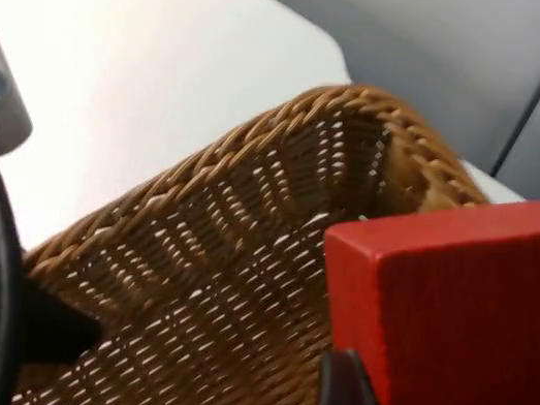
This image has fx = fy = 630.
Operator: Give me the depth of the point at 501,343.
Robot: 9.2cm
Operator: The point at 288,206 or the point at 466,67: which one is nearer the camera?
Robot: The point at 288,206
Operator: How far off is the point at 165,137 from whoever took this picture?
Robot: 47.9cm
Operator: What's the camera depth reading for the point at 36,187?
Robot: 45.3cm
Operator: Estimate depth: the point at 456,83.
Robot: 50.0cm
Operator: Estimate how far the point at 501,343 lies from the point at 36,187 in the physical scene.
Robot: 41.5cm
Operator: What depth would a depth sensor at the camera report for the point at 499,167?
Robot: 51.3cm
